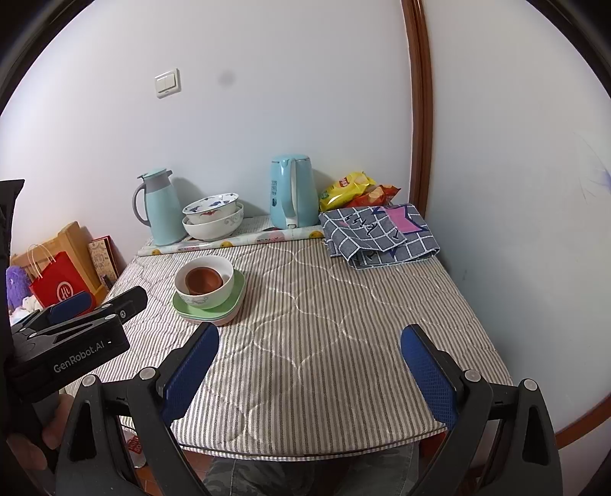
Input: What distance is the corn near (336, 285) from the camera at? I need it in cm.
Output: Not in the image
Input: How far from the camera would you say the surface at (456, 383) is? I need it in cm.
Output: 6.5cm
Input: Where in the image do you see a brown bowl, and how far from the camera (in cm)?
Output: (204, 281), 42.5cm
